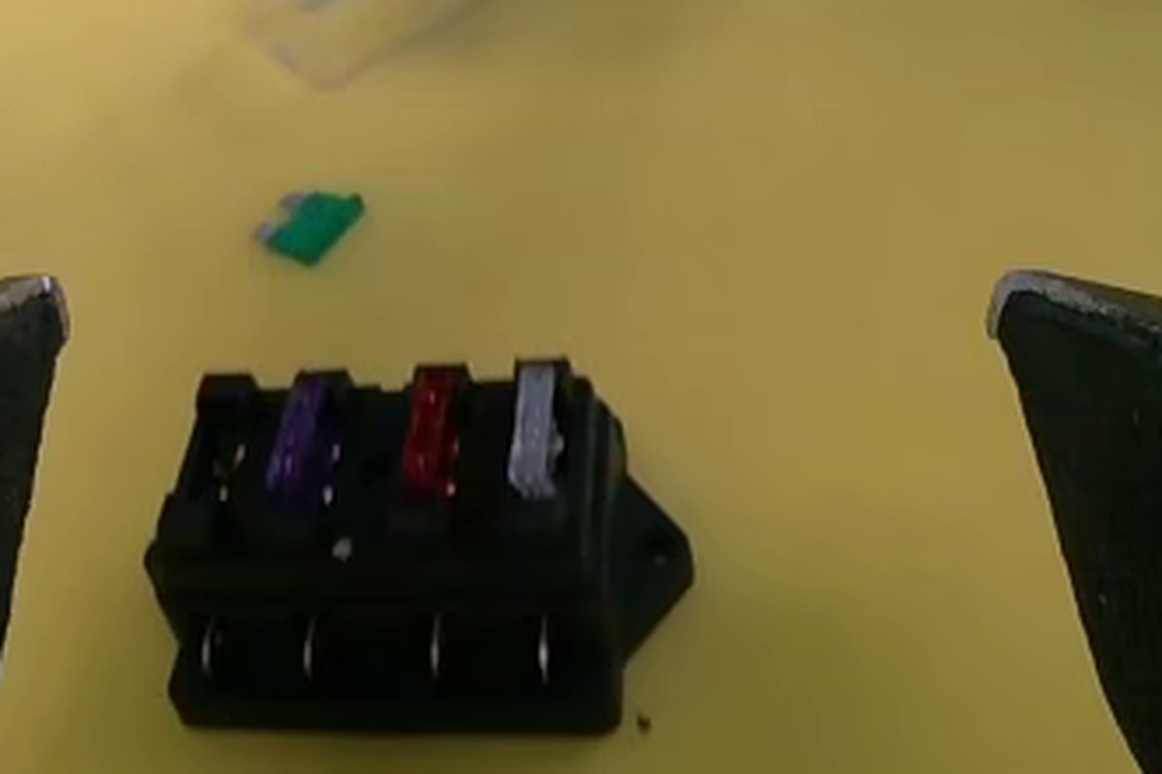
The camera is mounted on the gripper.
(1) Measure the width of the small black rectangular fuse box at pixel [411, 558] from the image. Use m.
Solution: 0.048m
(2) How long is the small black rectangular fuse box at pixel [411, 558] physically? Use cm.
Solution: 7.6cm
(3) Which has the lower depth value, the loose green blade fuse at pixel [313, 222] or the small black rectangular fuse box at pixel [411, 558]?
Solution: the small black rectangular fuse box
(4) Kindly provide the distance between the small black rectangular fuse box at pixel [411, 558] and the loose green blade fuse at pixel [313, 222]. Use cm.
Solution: 11.2cm
